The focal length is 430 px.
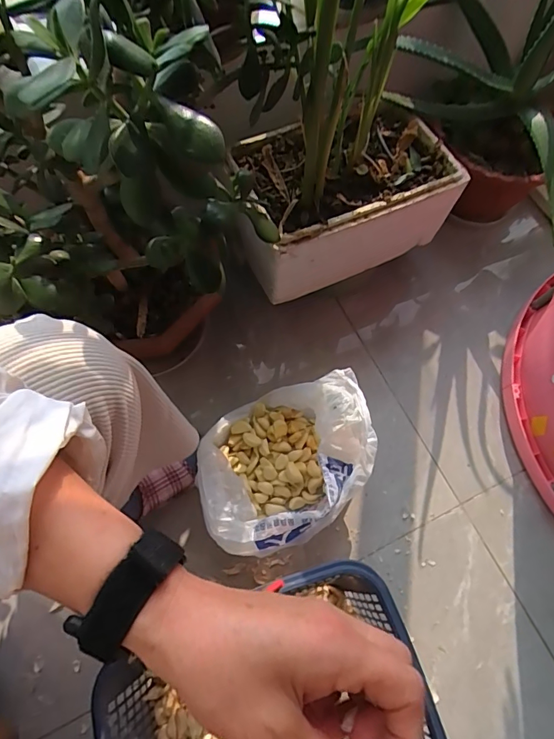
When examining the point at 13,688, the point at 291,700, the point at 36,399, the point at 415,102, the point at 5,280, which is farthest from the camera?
the point at 415,102

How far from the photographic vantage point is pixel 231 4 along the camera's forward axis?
39.6 centimetres

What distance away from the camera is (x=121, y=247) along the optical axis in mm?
557

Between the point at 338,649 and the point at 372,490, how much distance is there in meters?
0.508

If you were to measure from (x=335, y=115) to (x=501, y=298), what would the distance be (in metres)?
0.492

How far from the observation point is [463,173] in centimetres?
63.4

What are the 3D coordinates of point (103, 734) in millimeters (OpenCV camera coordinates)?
(-172, 362, 426)

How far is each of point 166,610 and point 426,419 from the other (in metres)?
0.609

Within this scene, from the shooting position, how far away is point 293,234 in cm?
59.0

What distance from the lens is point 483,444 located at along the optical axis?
71.1cm

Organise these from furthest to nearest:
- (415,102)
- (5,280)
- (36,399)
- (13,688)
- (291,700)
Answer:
(415,102), (13,688), (5,280), (36,399), (291,700)

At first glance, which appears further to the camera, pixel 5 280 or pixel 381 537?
pixel 381 537

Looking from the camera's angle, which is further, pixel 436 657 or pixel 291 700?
pixel 436 657

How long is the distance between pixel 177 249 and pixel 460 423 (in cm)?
55.4

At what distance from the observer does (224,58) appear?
463mm

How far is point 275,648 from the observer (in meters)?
0.191

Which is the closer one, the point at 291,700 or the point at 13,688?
the point at 291,700

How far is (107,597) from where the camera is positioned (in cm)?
19.5

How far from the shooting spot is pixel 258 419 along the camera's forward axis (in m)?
0.698

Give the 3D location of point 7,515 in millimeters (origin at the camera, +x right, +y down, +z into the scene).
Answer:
(-121, 65, 192)

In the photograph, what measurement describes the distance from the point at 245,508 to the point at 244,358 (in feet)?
0.919

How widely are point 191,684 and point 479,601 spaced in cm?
58.8

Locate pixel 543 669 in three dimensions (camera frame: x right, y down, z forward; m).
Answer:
(0.371, 0.417, 0.597)
